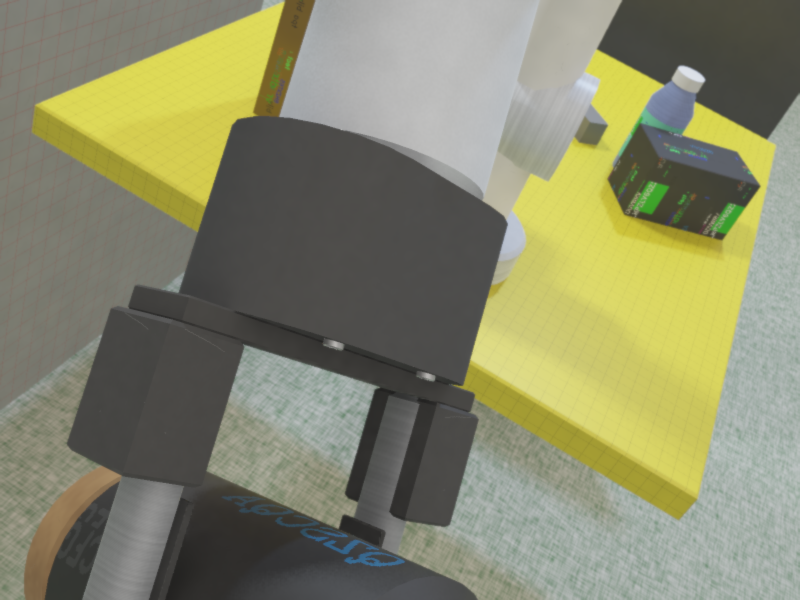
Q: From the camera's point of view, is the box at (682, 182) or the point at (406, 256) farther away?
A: The box at (682, 182).
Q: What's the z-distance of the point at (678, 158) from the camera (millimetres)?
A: 920mm.
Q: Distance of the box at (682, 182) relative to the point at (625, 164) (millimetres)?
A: 66mm.
